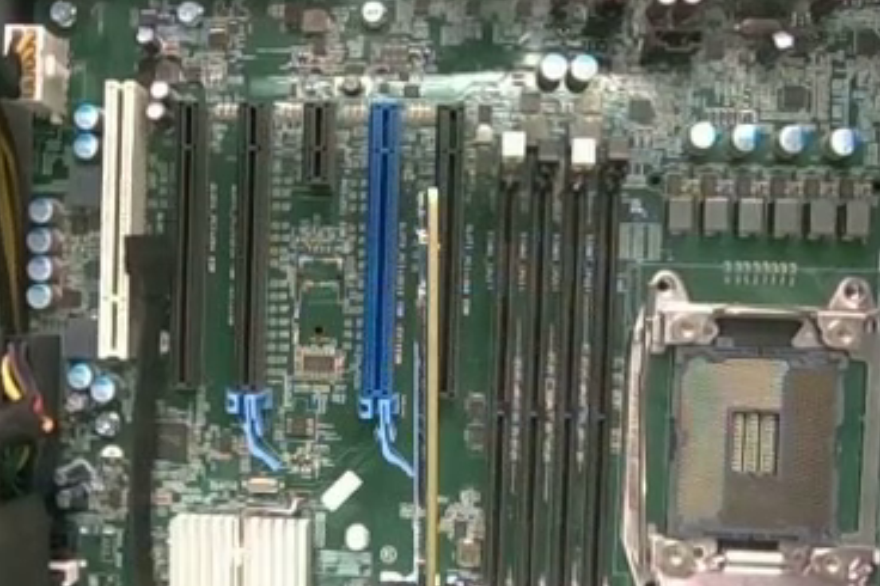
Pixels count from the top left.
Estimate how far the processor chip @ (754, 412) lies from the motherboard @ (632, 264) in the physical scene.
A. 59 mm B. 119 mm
A. 59 mm
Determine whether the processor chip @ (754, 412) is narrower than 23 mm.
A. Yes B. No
B. No
